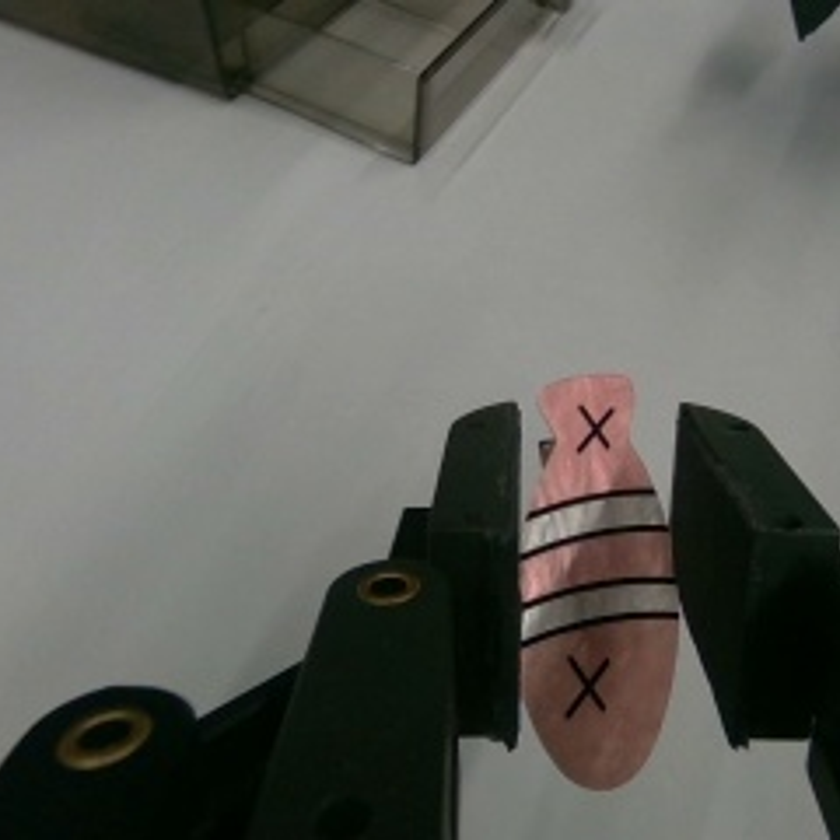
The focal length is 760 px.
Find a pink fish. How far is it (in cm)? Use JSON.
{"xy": [600, 610], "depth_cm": 9.1}
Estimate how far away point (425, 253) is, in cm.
22.1
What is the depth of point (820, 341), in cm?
22.1
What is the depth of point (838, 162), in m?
0.273
